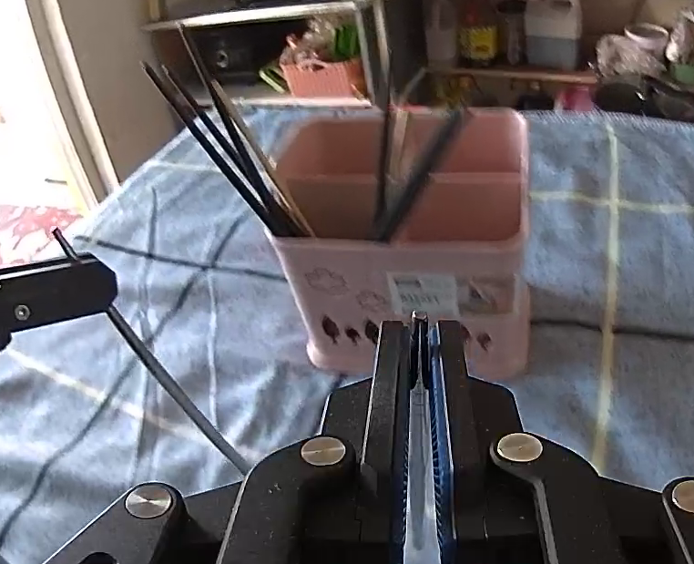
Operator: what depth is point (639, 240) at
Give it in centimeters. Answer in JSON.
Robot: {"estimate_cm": 40.5}
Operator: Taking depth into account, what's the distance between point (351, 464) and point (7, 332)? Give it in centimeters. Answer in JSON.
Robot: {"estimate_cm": 12.9}
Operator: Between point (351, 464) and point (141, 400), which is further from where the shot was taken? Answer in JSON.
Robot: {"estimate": "point (141, 400)"}
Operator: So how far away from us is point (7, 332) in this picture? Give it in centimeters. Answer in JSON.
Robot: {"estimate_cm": 15.3}
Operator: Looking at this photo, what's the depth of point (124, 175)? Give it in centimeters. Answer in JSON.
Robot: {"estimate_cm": 159.6}
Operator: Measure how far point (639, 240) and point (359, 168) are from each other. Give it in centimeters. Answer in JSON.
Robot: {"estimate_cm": 23.4}
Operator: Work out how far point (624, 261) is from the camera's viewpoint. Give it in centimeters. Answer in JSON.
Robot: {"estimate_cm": 39.1}
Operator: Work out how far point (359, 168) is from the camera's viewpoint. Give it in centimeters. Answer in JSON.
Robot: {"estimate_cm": 36.7}
